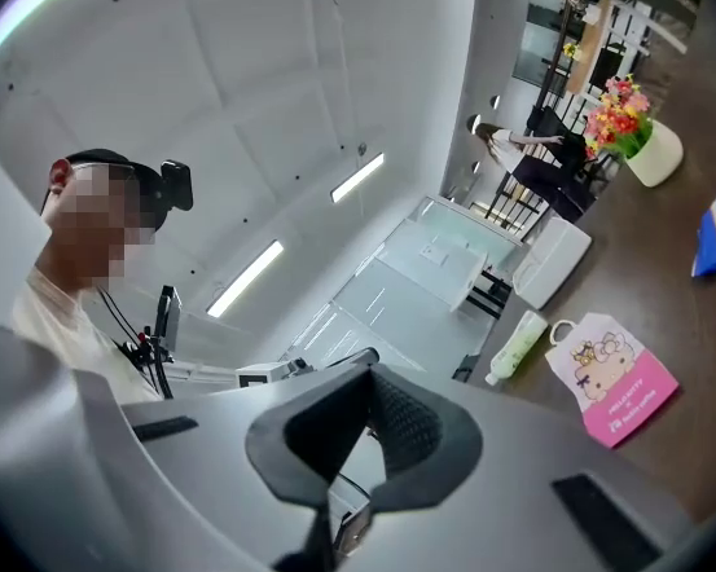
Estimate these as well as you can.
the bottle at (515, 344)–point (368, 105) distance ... 4.40 m
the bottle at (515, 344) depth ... 0.43 m
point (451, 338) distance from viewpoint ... 2.91 m
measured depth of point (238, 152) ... 2.04 m
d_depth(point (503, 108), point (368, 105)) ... 1.10 m
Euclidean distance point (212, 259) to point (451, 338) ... 3.92 m
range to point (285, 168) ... 2.69 m
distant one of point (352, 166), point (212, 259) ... point (352, 166)
